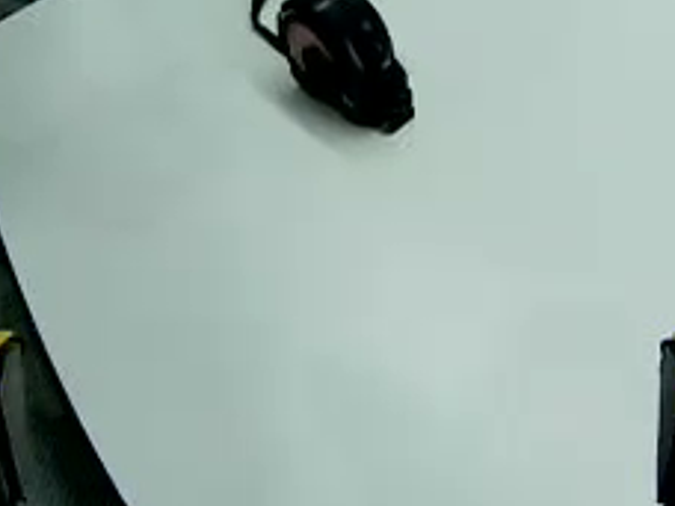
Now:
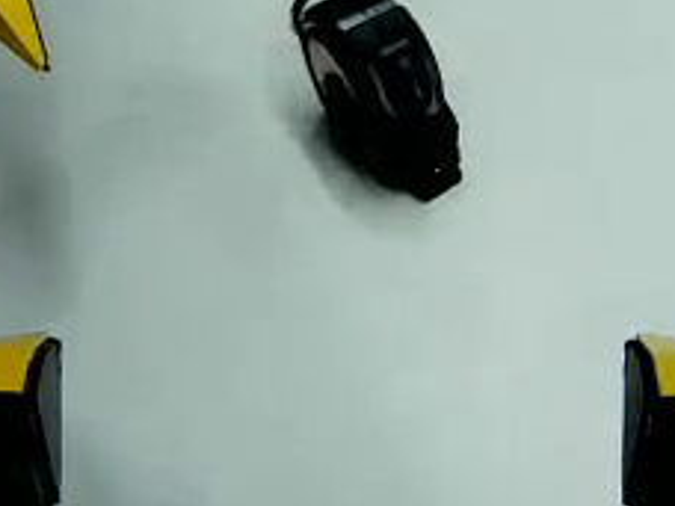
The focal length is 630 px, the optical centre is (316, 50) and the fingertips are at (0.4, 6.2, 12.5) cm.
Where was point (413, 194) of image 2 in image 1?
[379, 129]
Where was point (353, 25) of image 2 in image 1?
[324, 7]
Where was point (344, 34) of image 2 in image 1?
[319, 14]
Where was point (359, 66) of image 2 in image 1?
[335, 36]
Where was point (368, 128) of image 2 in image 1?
[344, 81]
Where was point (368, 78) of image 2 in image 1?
[343, 44]
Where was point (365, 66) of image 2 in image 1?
[340, 35]
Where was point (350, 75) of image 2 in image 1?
[328, 43]
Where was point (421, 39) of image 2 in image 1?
[374, 11]
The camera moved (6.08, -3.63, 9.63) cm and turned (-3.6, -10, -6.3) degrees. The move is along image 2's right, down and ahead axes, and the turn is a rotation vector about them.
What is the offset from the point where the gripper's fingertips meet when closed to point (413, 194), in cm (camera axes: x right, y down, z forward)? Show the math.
In image 1: (379, 129)
Lens distortion: small
Corrected for the turn = (379, 129) rotated by (3.6, 10, 6.3) degrees = (485, 104)
Shift in y = 104 − 194 = -90 px
Pixels from centre = 104 − 50 = 54 px
Depth = (focal length × move down − pixels from centre × move ahead) ÷ shift = (630 × (-3.63) − 54 × 9.63) ÷ (-90) = (-2286.9 − 520.02) ÷ (-90) = -2806.92 ÷ (-90) = 31.2 cm
Right of the camera ≈ 5.0 cm
Down from the camera ≈ 7.3 cm
Offset = (right, down, depth) − fingertips = (5.0, 7.3, 31.2) − (0.4, 6.2, 12.5) = (4.6, 1.1, 18.7) cm
Between the fingers? no
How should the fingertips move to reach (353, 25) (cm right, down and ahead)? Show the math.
In image 1: (324, 7)
Lens distortion: small
Corrected for the turn = (324, 7) rotated by (3.6, 10, 6.3) degrees = (443, -27)
Shift in x = 443 − 353 = 90 px
Pixels from centre = 443 − 316 = 127 px
Depth = (focal length × move right − pixels from centre × move ahead) ÷ shift = (630 × 6.08 − 127 × 9.63) ÷ 90 = (3830.4 − 1223.01) ÷ 90 = 2607.39 ÷ 90 = 29.0 cm
Right of the camera = (x − centre x) × depth ÷ focal length = (353 − 316) × 29.0 ÷ 630 = 1.7 cm
Down from the camera = (y − centre y) × depth ÷ focal length = (25 − 50) × 29.0 ÷ 630 = -1.2 cm
Offset = (right, down, depth) − fingertips = (1.7, -1.2, 29.0) − (0.4, 6.2, 12.5) = (1.3, -7.4, 16.5) cm
Between the fingers? no
